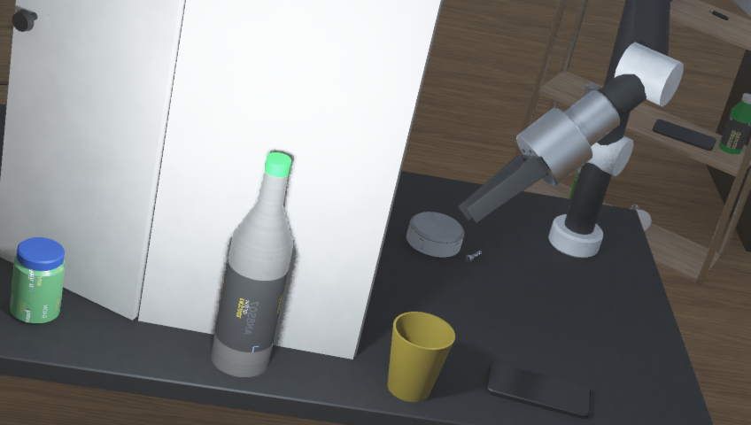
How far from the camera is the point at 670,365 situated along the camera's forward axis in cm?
208.8

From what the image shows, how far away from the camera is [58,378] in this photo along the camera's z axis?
1817mm

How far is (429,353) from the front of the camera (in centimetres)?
183.7

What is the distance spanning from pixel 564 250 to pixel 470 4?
276.8 cm

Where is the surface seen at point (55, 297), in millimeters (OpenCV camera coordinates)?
(-407, 108, 1854)

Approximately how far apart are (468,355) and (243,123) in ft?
1.578

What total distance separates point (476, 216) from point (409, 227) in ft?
1.212

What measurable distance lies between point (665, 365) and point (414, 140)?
1.981 m

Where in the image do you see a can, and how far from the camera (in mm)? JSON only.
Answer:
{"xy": [435, 235], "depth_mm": 2197}

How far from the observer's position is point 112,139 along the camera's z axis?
71.22 inches

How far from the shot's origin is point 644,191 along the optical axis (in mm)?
4015

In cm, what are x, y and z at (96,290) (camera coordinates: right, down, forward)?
(-36.7, 10.3, 191.9)

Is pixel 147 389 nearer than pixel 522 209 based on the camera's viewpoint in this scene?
Yes

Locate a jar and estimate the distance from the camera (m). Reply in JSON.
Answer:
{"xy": [37, 281], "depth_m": 1.826}

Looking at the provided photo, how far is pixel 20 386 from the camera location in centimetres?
277.4

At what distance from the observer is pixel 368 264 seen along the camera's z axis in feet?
6.125

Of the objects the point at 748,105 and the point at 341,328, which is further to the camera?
the point at 748,105

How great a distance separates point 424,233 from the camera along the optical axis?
219.5cm
